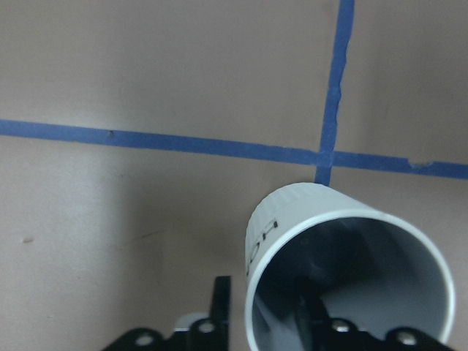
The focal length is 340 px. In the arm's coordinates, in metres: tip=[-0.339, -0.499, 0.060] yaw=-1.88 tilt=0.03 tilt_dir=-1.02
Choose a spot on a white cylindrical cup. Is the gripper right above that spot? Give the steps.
White cylindrical cup: at (381, 277)
Spot straight below the gripper: (262, 298)
Offset right in the image ≈ 0.065 m
Offset up in the image ≈ 0.002 m
Image right, in the arm's axes = (cos(yaw), sin(yaw)) = (cos(-1.88), sin(-1.88)) = (-0.304, -0.953)
Image up, in the arm's axes = (-sin(yaw), cos(yaw)) = (0.953, -0.304)
Move = offset right × image right + offset up × image up = 0.065 × (-0.304, -0.953) + 0.002 × (0.953, -0.304) = (-0.018, -0.063) m
Target = tip + move = (-0.339, -0.499) + (-0.018, -0.063) = (-0.357, -0.562) m
Distance to move = √((-0.018)² + (-0.063)²) = 0.066 m
Lined up (within 0.02 m)? 0.066 ≥ 0.02, so no
